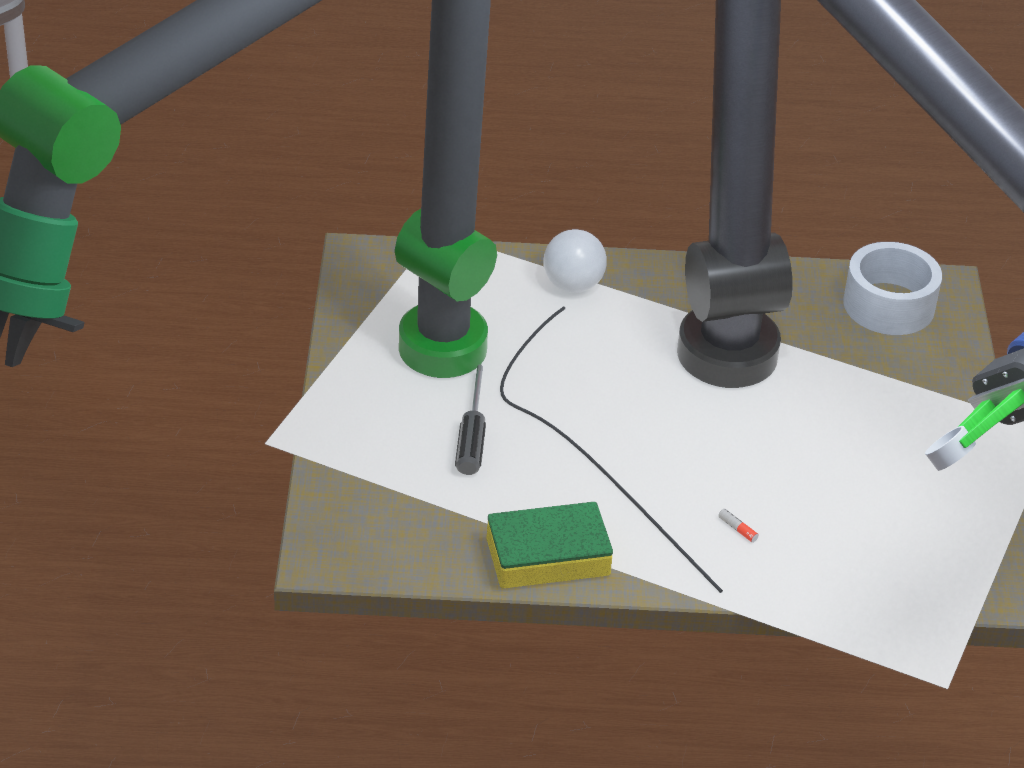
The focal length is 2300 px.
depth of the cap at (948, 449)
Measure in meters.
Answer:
Depth: 1.82 m.
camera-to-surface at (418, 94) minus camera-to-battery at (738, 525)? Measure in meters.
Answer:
By about 1.84 m.
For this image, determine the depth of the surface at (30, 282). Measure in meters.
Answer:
About 1.82 m.
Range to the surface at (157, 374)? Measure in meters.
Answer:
It's about 3.43 m away.
